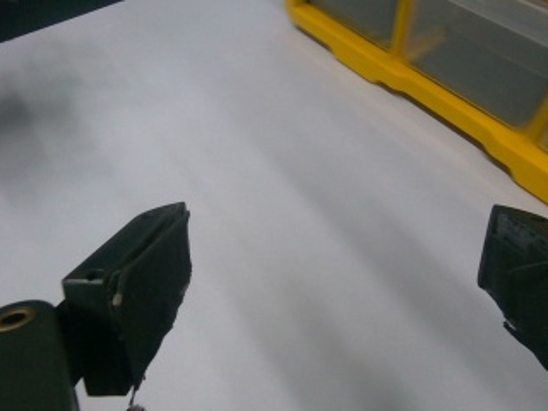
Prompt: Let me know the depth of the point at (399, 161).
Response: It's about 10.7 in away.

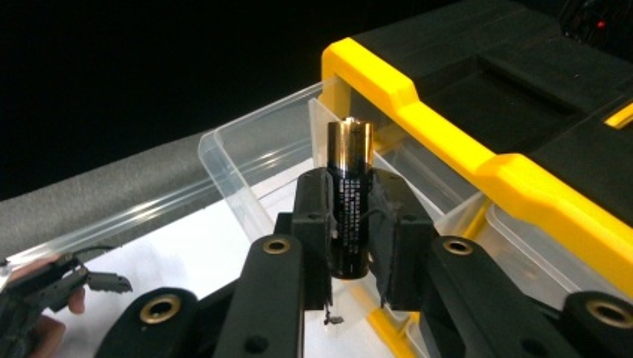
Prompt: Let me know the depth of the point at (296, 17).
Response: It's about 46.8 in away.

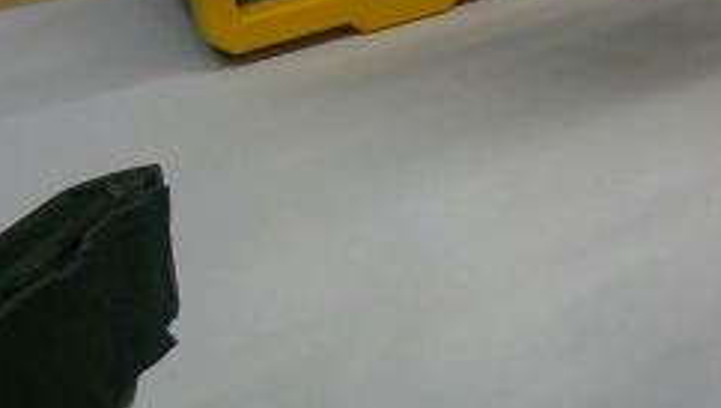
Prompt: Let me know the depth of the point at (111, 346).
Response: It's about 3.0 in away.

